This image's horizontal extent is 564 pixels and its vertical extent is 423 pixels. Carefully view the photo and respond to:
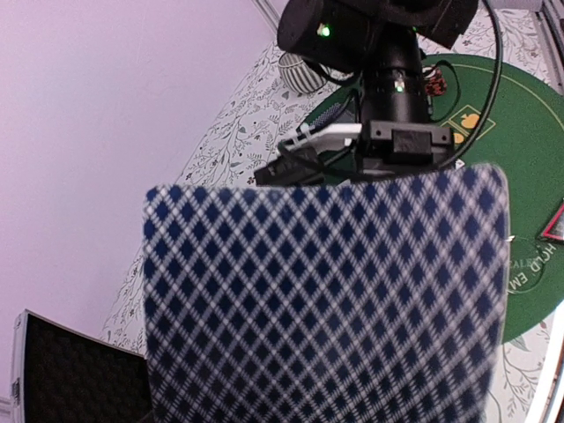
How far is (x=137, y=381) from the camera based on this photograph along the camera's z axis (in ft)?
1.140

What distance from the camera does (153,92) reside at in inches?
22.79

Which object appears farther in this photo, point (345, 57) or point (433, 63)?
point (433, 63)

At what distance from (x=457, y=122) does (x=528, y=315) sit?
0.869 feet

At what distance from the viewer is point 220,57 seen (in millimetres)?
694

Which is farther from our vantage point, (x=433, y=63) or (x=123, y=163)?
(x=123, y=163)

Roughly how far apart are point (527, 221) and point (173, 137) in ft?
2.175

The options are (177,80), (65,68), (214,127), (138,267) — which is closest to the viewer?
(65,68)

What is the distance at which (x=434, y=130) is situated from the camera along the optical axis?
0.179 metres

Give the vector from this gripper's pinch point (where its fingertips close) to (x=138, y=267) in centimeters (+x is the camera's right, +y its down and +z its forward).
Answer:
(-29.5, 7.3, 47.8)

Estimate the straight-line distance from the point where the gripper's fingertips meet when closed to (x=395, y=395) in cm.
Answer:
5.0

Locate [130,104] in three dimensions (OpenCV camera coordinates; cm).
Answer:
(-30.8, -21.3, 54.5)

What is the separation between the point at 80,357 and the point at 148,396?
0.119 m

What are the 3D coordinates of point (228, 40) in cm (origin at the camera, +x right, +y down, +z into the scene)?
(-13.5, -43.9, 70.2)

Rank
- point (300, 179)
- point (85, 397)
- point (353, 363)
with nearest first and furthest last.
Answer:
1. point (353, 363)
2. point (300, 179)
3. point (85, 397)

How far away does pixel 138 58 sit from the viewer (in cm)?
53.3

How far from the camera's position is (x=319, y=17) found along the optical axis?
171 mm

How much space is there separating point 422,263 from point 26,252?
619 mm

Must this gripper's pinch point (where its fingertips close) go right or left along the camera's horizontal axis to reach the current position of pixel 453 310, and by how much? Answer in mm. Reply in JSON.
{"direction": "right", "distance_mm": 35}

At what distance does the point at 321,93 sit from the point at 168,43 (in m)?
0.366

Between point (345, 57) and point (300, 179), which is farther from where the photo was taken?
point (300, 179)

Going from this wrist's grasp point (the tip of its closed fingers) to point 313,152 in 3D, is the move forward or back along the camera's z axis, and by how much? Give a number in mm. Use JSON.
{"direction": "forward", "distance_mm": 123}

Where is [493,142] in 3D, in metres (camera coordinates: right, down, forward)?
(0.273, -0.083, 0.312)

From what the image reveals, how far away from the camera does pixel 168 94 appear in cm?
60.8

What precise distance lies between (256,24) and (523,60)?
0.697 metres

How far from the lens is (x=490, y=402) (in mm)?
189

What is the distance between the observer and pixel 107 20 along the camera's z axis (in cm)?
46.0
